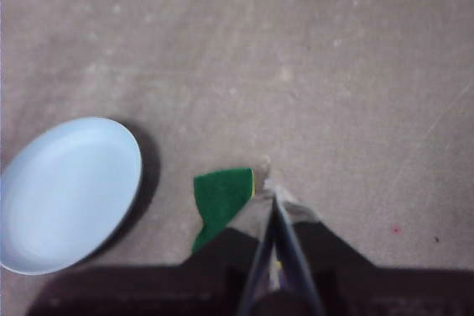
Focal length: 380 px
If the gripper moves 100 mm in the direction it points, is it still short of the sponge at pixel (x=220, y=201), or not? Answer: yes
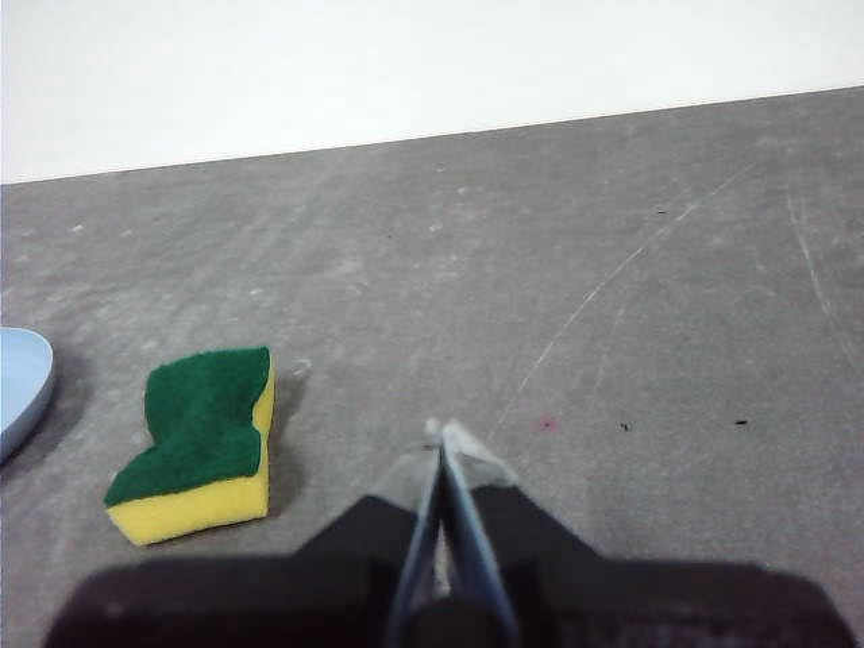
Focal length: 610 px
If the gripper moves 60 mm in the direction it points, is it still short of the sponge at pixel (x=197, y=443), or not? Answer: yes
